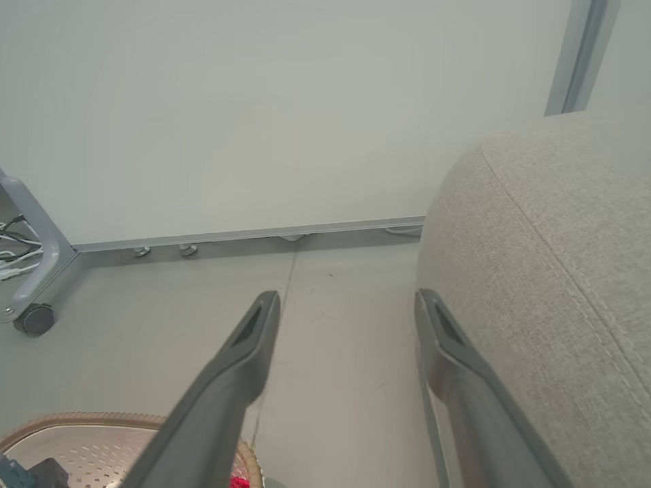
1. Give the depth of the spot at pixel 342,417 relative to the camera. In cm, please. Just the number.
43.9
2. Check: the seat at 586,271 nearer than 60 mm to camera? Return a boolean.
false
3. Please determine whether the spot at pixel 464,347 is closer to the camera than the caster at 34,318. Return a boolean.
true
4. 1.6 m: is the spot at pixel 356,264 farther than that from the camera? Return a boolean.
false
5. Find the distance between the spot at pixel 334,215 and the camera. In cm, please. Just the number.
66.7
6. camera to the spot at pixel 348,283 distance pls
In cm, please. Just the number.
65.1
